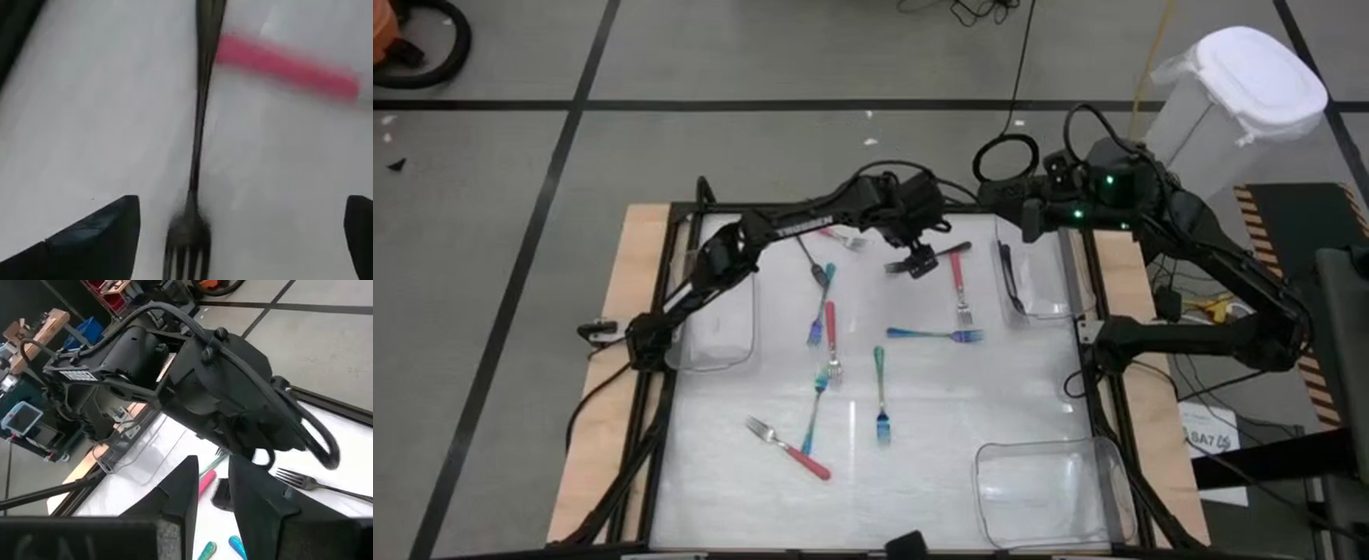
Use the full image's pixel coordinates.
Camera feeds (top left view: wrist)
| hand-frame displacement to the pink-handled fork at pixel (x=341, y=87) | right: 6.9 centimetres / up: 1.7 centimetres / forward: 12.3 centimetres |
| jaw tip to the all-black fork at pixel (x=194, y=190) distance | 10.4 centimetres |
